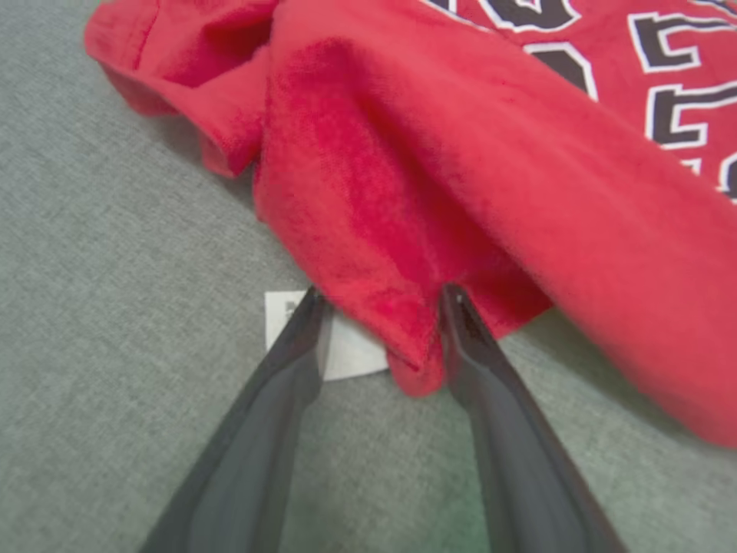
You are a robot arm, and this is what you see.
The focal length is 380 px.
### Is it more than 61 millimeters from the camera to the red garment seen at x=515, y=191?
Yes

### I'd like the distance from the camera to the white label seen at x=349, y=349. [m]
0.10 meters

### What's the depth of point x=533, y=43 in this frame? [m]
0.13 meters

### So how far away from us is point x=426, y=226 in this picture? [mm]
98 millimeters

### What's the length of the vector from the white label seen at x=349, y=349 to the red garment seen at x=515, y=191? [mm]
56 millimeters

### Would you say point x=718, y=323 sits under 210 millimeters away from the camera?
Yes

